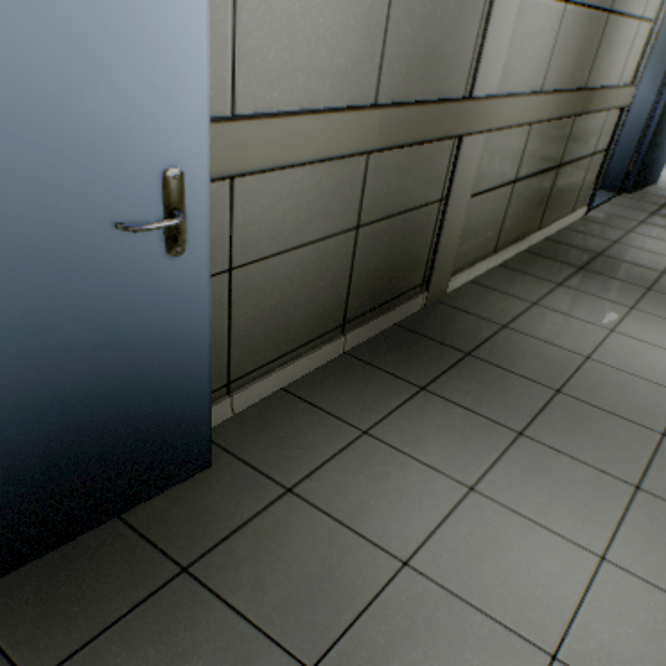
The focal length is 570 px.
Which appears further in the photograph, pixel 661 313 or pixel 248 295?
pixel 661 313

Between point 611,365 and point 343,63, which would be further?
point 611,365

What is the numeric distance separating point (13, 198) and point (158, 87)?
42 centimetres

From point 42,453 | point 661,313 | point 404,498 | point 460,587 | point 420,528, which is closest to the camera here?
point 42,453

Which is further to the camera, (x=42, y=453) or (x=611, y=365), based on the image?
(x=611, y=365)

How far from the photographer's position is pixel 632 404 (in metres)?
2.89

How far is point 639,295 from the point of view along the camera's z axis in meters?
4.28

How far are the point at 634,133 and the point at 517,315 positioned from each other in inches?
168

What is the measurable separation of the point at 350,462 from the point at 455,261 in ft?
6.64

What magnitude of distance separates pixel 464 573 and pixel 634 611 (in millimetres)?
538

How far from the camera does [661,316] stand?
3962 millimetres

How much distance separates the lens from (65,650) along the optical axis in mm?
1386

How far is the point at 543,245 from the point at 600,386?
2.33m

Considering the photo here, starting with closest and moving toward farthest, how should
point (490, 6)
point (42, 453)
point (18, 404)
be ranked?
point (18, 404) → point (42, 453) → point (490, 6)

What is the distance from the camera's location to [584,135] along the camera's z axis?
5118 mm

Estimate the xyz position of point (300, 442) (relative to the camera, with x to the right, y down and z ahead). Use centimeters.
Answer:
(-13, 46, 230)

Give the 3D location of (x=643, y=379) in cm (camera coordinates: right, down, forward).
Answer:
(166, 28, 314)

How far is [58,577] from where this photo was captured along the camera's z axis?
1.59m

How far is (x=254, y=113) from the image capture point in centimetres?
195

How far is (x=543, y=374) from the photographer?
10.0 feet

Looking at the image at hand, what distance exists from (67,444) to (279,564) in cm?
73

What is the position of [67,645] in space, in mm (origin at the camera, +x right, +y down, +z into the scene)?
(-712, 837, 1400)

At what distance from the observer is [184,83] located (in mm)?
1460
